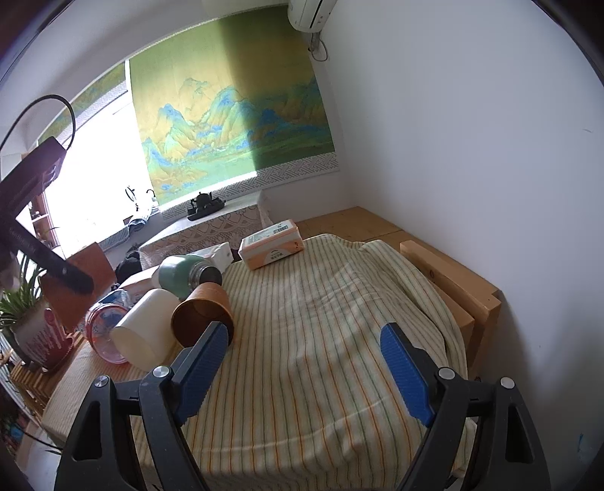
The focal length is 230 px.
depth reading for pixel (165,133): 135 cm.
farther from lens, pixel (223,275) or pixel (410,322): Pixel (223,275).
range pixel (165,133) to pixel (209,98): 43 cm.
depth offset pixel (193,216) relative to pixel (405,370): 112 cm.
